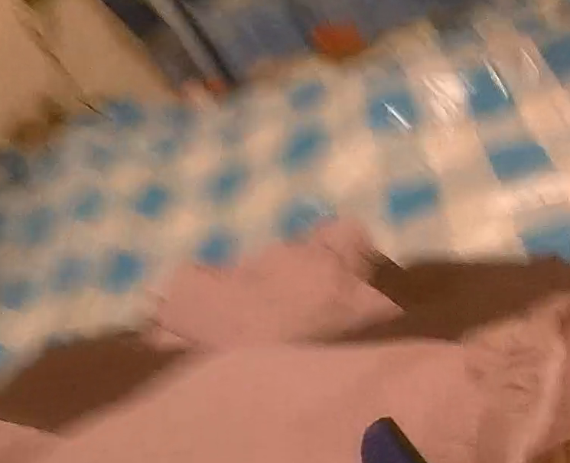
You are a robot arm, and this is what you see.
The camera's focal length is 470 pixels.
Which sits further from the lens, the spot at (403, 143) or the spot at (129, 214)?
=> The spot at (129, 214).
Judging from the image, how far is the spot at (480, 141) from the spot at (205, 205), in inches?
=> About 12.8 inches.
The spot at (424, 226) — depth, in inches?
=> About 16.0 inches.
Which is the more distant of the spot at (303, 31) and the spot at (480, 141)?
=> The spot at (303, 31).
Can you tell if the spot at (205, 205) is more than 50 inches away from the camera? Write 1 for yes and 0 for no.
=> 0
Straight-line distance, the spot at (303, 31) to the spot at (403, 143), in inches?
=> About 16.5 inches.
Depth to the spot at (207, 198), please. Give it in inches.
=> About 22.5 inches.
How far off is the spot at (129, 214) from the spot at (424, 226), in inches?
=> About 14.5 inches.
